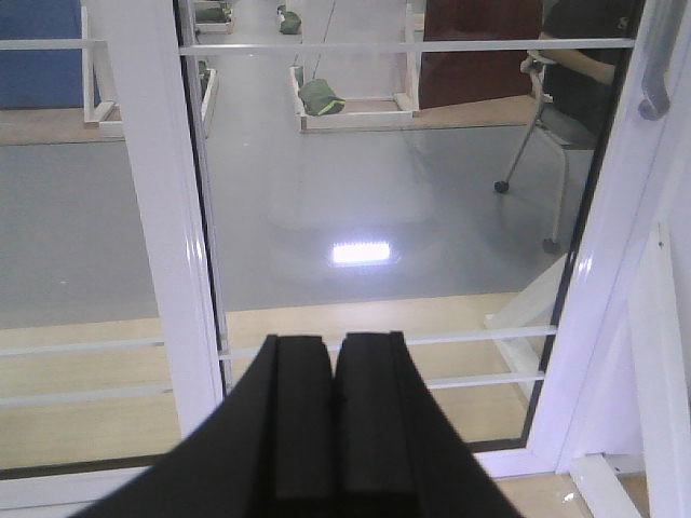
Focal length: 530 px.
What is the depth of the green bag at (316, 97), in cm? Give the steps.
Real span ≈ 4.9 cm
Opposite edges: (304, 85), (332, 113)
Span in the image = √((332 - 304)² + (113 - 85)²) = 40 px
Distance from the camera = focal length · real span / span in the image = 530 · 4.9 / 40 = 64.9 cm
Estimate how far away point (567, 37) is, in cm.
66.4
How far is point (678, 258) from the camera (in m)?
0.820
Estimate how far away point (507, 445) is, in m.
1.043
